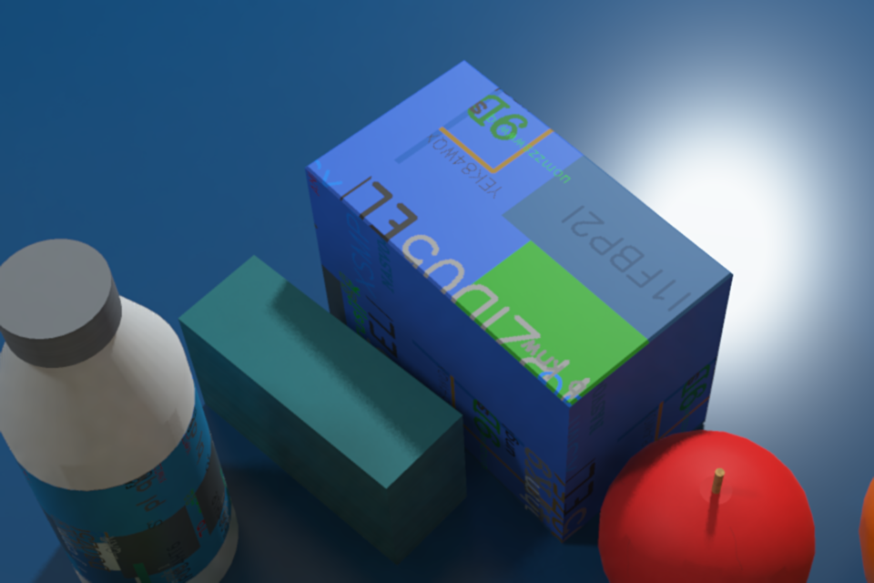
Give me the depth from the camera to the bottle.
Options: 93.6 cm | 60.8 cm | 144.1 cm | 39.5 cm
39.5 cm
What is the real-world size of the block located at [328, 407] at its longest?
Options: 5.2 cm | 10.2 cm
10.2 cm
